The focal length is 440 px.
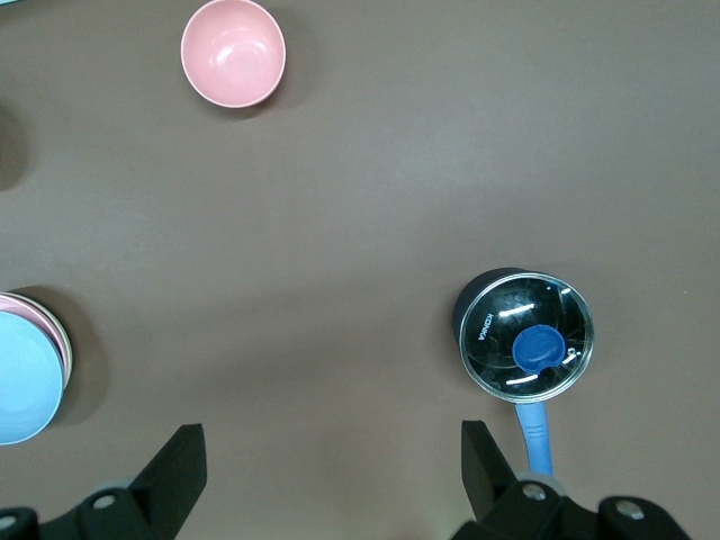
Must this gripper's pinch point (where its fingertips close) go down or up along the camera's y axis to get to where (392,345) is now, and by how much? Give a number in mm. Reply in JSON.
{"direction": "down", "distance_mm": 51}

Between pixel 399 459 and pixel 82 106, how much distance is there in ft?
2.32

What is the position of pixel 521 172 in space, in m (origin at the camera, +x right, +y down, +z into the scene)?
(0.224, -0.140, 0.612)

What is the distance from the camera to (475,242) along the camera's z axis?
62.8 cm

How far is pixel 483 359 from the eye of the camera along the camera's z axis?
546 millimetres

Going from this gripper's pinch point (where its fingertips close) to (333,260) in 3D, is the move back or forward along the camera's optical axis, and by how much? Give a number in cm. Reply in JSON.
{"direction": "forward", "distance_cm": 47.5}

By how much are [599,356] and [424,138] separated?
0.41 m

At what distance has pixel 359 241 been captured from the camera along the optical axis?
0.63 meters

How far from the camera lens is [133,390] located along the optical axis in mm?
673

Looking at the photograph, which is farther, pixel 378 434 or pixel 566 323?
pixel 378 434

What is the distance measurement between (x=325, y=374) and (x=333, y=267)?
0.538 feet

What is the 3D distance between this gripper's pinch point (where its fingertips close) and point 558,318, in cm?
44.5

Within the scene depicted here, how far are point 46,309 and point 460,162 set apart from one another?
0.64 m

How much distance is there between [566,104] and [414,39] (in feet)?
0.75

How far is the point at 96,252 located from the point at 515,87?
2.150 feet

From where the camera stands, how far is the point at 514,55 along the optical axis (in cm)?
59.1

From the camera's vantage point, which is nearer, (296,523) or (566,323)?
(566,323)

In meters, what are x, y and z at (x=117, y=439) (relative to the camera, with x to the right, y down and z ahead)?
(-0.389, 0.266, 0.684)

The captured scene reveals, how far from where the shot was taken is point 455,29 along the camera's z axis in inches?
23.21

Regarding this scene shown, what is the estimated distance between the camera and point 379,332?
0.65 meters

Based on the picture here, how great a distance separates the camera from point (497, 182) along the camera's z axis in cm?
61.6

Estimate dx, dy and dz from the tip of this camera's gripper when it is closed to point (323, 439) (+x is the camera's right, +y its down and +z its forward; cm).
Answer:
(-5.0, 20.0, 50.9)

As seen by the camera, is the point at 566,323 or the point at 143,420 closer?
the point at 566,323

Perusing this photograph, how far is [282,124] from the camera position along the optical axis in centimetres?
61.8

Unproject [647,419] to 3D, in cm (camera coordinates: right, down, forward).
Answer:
(43.1, 22.3, 65.3)
